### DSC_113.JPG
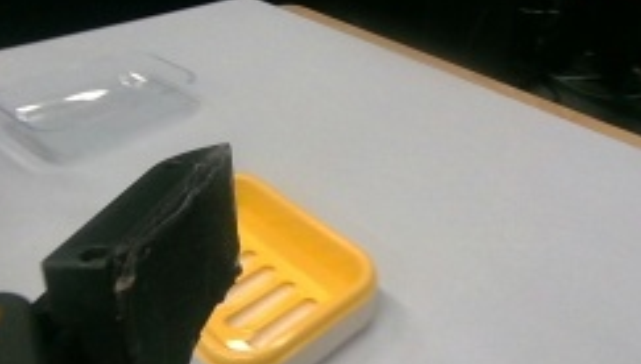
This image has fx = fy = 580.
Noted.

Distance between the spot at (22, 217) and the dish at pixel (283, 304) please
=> 7.4 in
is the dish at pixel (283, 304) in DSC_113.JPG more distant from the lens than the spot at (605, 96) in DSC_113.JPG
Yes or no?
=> No.
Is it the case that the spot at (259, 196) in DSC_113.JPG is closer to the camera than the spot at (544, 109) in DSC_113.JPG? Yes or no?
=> Yes.
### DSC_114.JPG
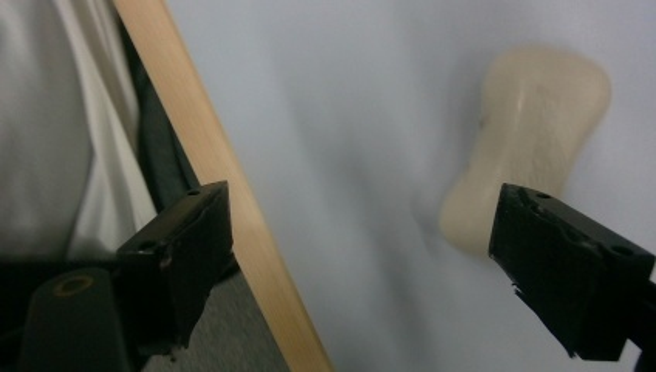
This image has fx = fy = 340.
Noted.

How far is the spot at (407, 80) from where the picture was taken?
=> It's about 6.5 in away.
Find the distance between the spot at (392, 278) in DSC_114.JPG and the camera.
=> It's roughly 7.1 in from the lens.
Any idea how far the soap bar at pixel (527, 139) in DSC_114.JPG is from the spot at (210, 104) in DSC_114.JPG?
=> The distance is about 6.0 in.
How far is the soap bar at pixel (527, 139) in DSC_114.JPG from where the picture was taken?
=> That's 5.3 in.
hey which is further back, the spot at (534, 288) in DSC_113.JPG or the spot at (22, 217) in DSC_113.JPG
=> The spot at (22, 217) in DSC_113.JPG is the farther one.
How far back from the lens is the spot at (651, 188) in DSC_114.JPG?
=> 6.4 in or so.
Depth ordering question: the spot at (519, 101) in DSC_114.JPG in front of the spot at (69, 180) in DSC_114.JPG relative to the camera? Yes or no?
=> Yes.
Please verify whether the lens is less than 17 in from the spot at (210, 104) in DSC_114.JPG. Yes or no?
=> Yes.
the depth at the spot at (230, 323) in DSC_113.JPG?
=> I'd estimate 11.8 in.
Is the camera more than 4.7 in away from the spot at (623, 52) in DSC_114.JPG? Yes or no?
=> Yes.
